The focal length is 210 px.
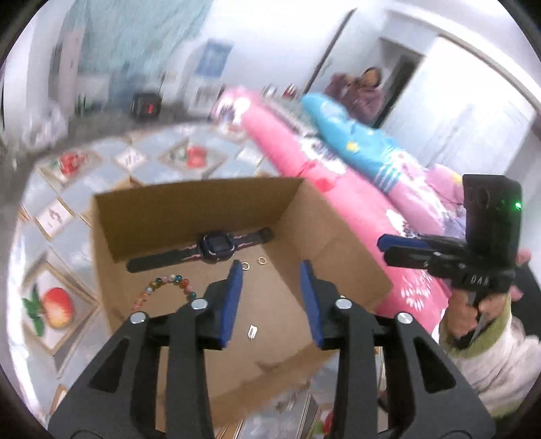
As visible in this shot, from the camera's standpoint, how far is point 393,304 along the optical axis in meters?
0.367

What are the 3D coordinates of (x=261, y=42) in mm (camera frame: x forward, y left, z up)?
(1591, 107, 1792)

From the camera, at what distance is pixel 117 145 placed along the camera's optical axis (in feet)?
1.173

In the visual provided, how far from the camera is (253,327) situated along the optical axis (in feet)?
0.794

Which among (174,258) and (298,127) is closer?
(174,258)

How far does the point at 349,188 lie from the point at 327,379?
0.494 meters

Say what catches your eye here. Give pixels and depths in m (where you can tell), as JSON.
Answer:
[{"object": "person", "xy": [365, 91], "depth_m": 1.611}, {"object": "dark watch", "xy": [216, 247], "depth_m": 0.291}, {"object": "open cardboard box", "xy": [189, 209], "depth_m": 0.244}, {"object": "multicoloured bead bracelet", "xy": [169, 287]}, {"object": "fruit-patterned cloth", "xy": [57, 209]}, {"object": "blue pillow", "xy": [355, 145], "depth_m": 0.722}]

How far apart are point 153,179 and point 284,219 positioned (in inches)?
10.37

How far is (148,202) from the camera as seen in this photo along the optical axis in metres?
0.198

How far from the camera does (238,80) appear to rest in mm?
1843

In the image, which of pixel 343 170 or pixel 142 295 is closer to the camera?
pixel 142 295

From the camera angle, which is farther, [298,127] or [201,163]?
[298,127]

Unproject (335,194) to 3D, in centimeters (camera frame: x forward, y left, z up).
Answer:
(51.4, -16.2, 5.6)

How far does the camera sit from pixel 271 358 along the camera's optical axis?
0.219 m

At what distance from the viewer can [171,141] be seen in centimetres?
44.7

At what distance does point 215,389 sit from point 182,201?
0.224 meters

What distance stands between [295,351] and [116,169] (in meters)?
0.441

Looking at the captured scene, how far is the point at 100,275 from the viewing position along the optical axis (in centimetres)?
11.6
